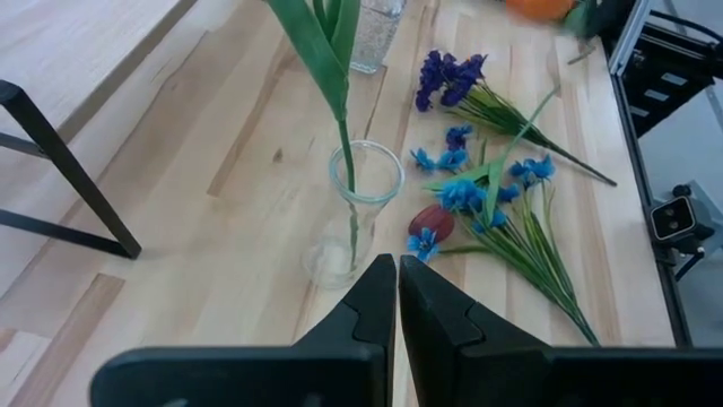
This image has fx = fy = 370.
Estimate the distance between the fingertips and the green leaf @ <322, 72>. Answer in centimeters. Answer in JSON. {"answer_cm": 10.0}
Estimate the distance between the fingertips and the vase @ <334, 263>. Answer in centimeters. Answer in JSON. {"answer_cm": 21.6}
